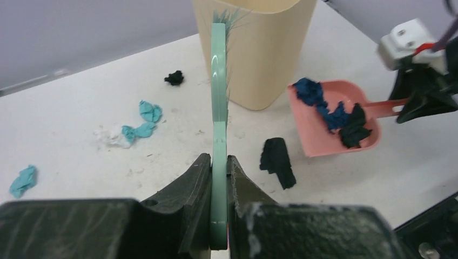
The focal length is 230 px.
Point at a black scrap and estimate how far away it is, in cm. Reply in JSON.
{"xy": [275, 163], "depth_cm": 48.8}
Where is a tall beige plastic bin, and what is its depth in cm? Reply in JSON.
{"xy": [271, 26], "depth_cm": 35.4}
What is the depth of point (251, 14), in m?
0.342
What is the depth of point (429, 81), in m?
0.294
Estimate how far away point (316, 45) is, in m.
0.692
